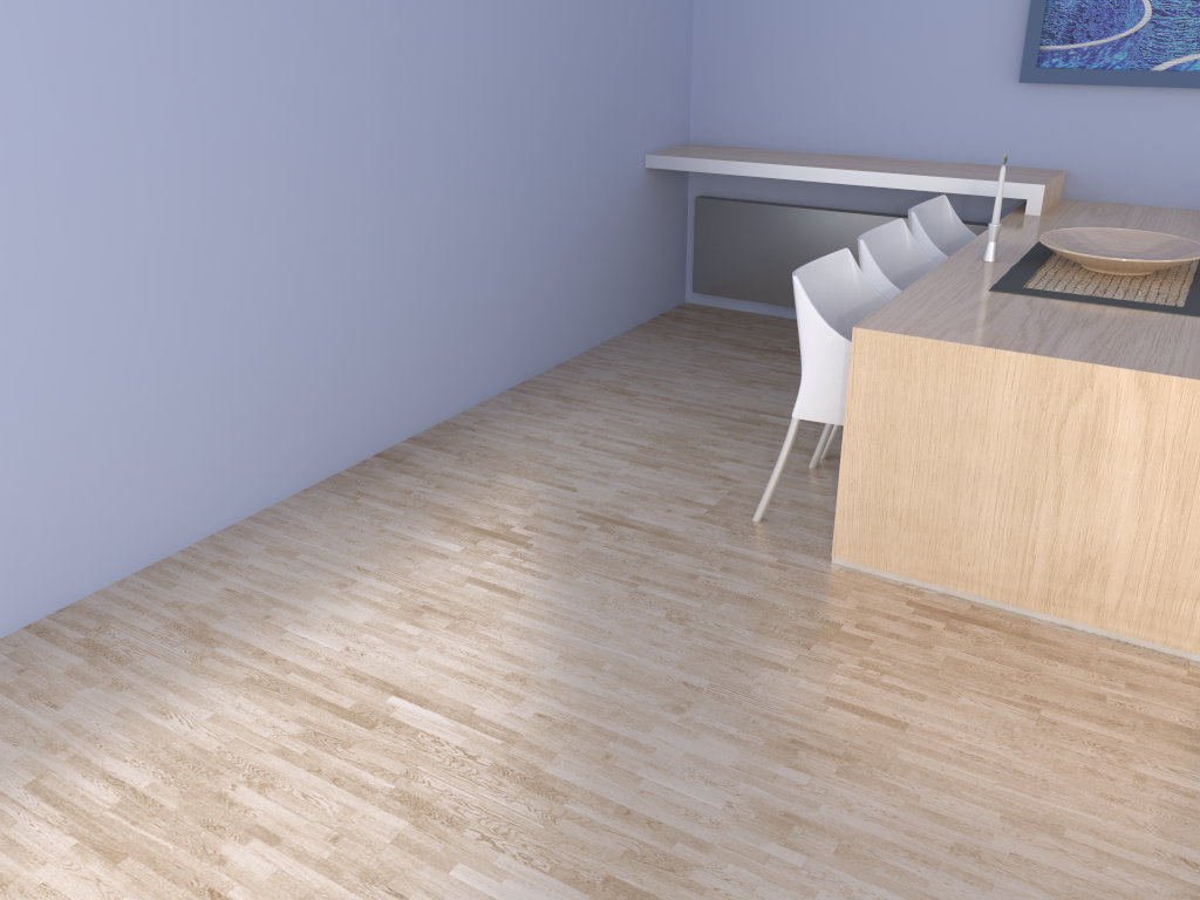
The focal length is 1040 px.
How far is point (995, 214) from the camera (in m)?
3.376
